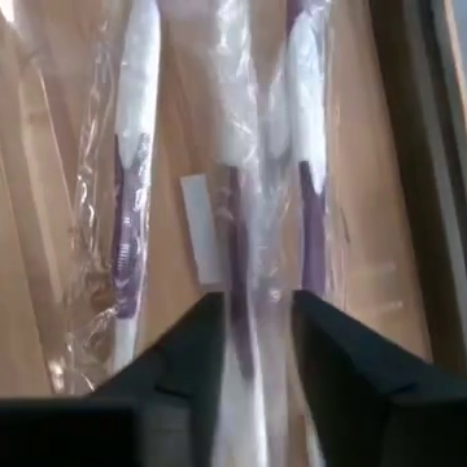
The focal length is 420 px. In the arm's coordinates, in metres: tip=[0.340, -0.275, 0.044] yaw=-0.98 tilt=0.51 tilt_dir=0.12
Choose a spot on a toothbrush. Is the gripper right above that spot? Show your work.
Toothbrush: at (142, 40)
Where the gripper would land: (234, 297)
Error right in the image ≈ -0.032 m
Error up in the image ≈ 0.084 m
Image right, in the arm's axes = (cos(yaw), sin(yaw)) = (cos(-0.98), sin(-0.98)) = (0.557, -0.830)
Image up, in the arm's axes = (-sin(yaw), cos(yaw)) = (0.830, 0.557)
Move = error right · image right + error up · image up = -0.032 · (0.557, -0.830) + 0.084 · (0.830, 0.557) = (0.052, 0.073) m
New position = tip + move = (0.340, -0.275) + (0.052, 0.073) = (0.392, -0.202) m
Length of the move = √(0.052² + 0.073²) = 0.090 m
Lined up (within 0.02 m)? 0.090 ≥ 0.02, so no
